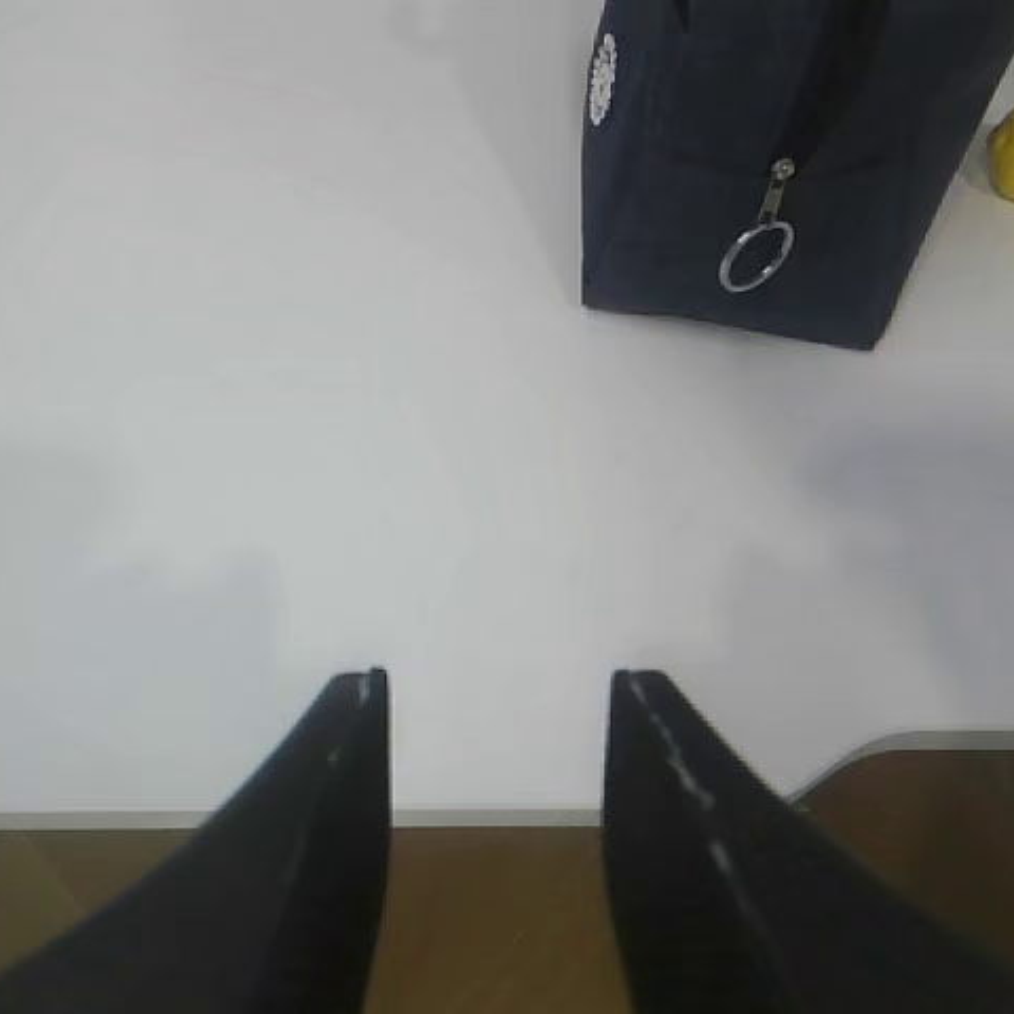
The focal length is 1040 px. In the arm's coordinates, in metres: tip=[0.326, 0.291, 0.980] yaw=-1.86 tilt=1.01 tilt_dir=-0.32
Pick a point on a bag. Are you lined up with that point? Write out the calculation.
Bag: pixel (786, 148)
Going straight down, the gripper lands at: (458, 998)
Error right in the image ≈ 0.075 m
Error up in the image ≈ 0.182 m
Image right, in the arm's axes = (cos(yaw), sin(yaw)) = (cos(-1.86), sin(-1.86)) = (-0.285, -0.958)
Image up, in the arm's axes = (-sin(yaw), cos(yaw)) = (0.958, -0.285)
Move = error right × image right + error up × image up = 0.075 × (-0.285, -0.958) + 0.182 × (0.958, -0.285) = (0.153, -0.124) m
Target = tip + move = (0.326, 0.291) + (0.153, -0.124) = (0.479, 0.167) m
Length of the move = √(0.153² + (-0.124)²) = 0.197 m
Lined up (within 0.02 m)? 0.197 ≥ 0.02, so no
